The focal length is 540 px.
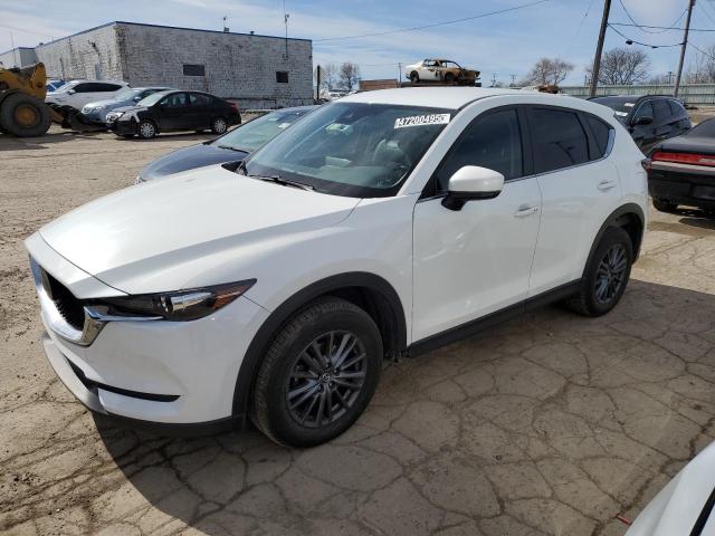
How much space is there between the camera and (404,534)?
2.24 m

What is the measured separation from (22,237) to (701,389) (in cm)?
680

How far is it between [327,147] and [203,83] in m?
39.1

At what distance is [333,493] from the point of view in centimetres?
246

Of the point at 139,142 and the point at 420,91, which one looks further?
the point at 139,142

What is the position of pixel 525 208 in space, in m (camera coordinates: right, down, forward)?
(1.04, -0.37, 3.34)

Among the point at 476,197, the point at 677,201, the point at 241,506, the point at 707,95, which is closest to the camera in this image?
the point at 241,506

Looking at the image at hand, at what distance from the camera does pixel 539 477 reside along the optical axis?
2582 mm

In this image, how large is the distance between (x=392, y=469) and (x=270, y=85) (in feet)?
140

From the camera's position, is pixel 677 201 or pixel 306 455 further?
pixel 677 201

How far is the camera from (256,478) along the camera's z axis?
2551mm

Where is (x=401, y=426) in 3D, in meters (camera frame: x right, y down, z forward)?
(0.24, 0.86, 2.95)

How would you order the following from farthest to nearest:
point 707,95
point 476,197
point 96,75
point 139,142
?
point 707,95
point 96,75
point 139,142
point 476,197

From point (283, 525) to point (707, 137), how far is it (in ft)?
25.1

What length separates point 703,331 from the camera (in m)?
4.16

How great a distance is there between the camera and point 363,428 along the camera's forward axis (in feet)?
9.59

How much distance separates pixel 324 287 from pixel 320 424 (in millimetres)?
729

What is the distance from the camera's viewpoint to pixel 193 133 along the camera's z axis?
802 inches

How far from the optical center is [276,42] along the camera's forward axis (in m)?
41.6

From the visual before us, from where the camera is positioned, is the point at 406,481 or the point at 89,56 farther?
the point at 89,56

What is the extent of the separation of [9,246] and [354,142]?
4.66m

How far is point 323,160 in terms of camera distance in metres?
3.23

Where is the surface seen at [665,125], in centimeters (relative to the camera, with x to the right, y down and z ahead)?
(602, -278, 1059)
